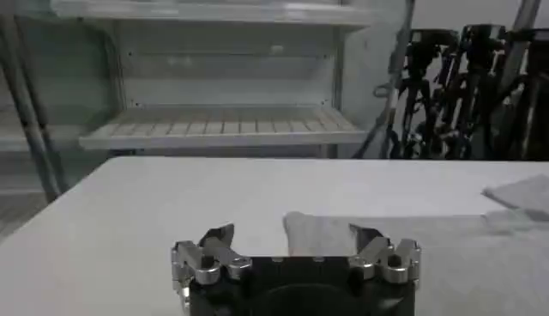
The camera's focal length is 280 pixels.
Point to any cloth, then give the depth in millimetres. 314,233, 367 millimeters
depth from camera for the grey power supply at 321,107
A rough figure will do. Can't see any grey power supply.
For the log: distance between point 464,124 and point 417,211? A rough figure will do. 937 millimeters.
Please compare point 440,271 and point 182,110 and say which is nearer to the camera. Point 440,271.
